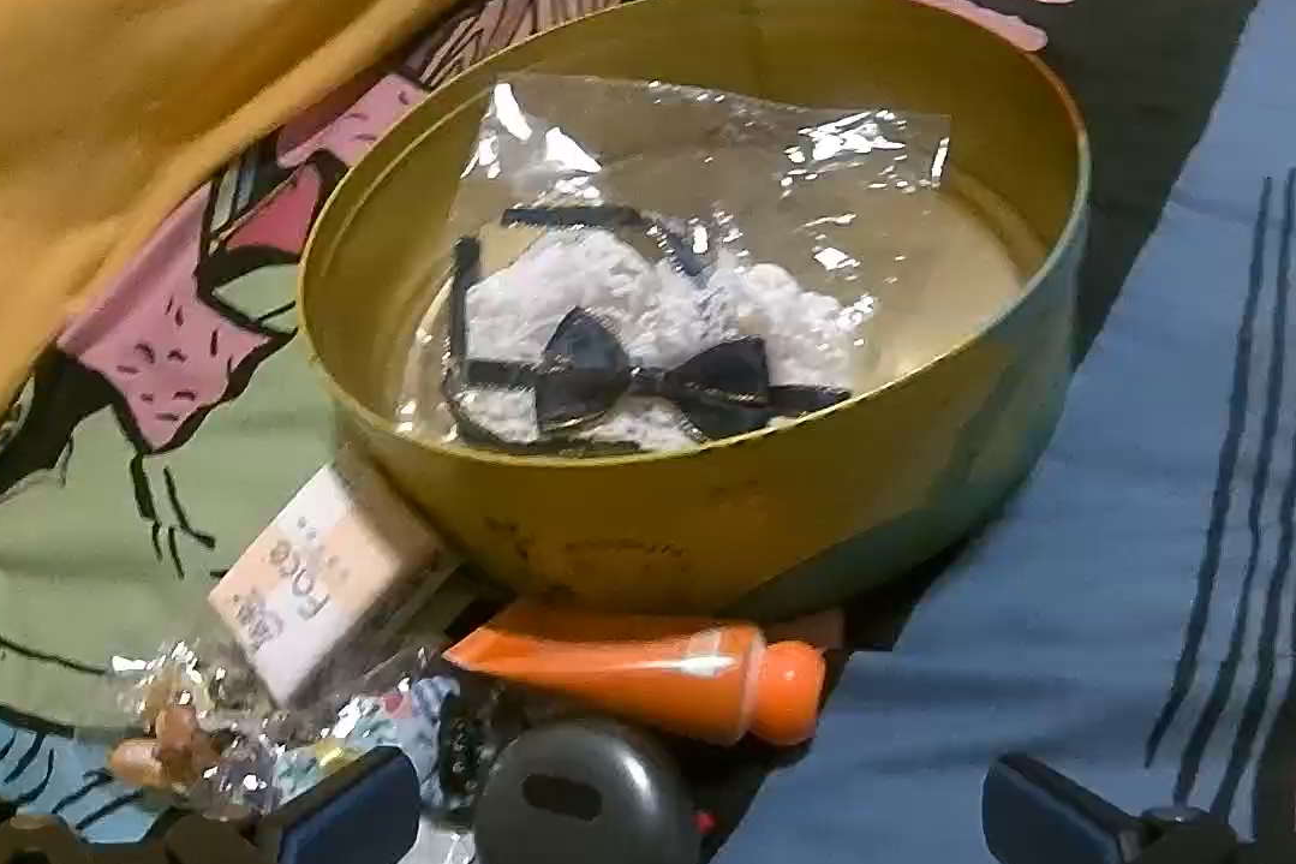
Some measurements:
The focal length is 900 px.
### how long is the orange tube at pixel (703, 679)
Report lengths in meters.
0.101

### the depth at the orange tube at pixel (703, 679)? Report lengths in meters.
0.229

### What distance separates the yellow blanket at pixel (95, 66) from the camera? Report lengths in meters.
0.371

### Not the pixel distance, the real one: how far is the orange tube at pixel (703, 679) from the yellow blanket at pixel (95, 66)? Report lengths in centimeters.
48.9

